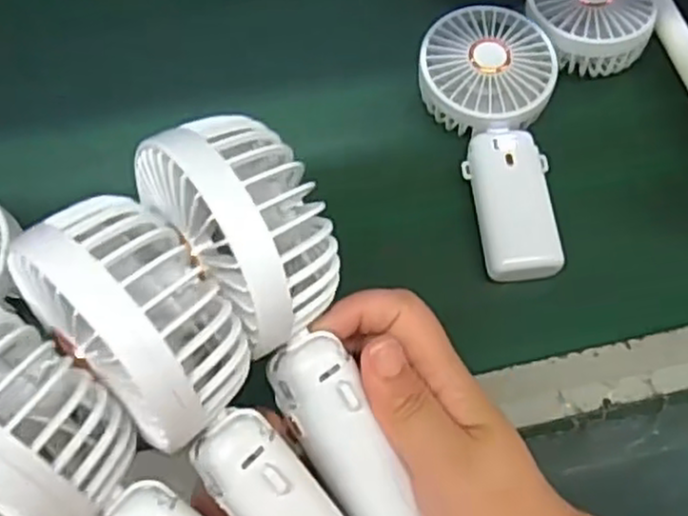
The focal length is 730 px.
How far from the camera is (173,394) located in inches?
9.13

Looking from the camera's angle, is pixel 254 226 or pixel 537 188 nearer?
pixel 254 226

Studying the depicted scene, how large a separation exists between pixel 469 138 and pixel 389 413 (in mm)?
237

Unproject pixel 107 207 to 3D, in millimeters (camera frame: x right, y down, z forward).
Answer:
(-80, -18, 255)

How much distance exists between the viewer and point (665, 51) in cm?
47.0

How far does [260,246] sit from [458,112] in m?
0.242

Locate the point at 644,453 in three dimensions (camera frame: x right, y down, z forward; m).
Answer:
(0.155, 0.101, 0.371)

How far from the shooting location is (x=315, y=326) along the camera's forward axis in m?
0.283

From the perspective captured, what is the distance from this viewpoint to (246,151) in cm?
25.2

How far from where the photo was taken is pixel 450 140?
45.8cm

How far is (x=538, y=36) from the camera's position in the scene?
1.513 feet

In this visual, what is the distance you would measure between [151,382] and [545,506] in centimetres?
14.9

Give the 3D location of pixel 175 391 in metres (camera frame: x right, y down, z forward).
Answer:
(-0.051, 0.040, 0.232)

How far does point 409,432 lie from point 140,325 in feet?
0.337

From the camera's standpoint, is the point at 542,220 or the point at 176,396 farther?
the point at 542,220

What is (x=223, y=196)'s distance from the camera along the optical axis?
0.787 feet

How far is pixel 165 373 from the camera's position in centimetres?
22.9

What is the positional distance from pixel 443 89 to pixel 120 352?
292 millimetres

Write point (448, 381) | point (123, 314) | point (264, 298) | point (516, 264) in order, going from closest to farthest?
point (123, 314) → point (264, 298) → point (448, 381) → point (516, 264)

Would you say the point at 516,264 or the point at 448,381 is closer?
the point at 448,381

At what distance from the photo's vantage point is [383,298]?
0.286 m

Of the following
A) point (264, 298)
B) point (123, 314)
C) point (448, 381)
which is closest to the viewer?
point (123, 314)

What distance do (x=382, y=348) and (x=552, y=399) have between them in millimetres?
162
